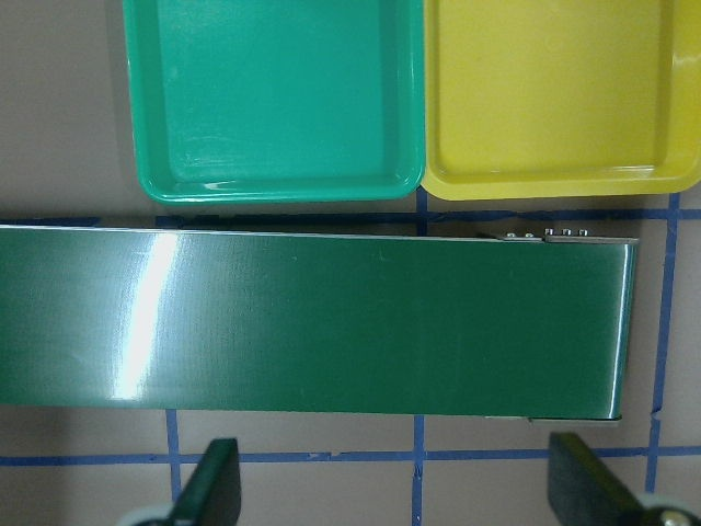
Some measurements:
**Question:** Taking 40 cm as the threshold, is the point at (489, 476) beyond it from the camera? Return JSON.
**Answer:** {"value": true}

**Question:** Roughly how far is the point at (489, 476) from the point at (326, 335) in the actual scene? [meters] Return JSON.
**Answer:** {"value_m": 0.242}

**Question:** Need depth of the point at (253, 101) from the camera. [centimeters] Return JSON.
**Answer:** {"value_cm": 45.6}

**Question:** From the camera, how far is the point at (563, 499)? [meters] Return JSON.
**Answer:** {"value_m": 0.134}

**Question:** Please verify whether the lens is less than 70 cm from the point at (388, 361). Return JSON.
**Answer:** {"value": true}

